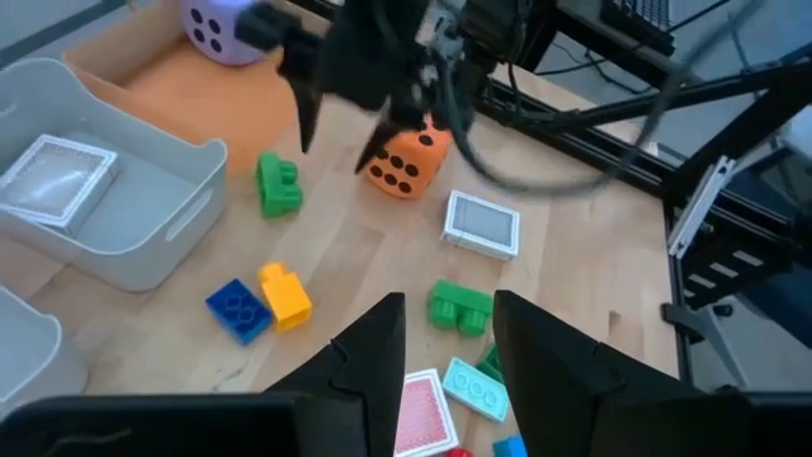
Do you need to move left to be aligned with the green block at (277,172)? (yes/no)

Yes

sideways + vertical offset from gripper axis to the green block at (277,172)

Left by 148 millimetres and down by 30 millimetres

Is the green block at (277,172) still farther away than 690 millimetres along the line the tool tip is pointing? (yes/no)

No

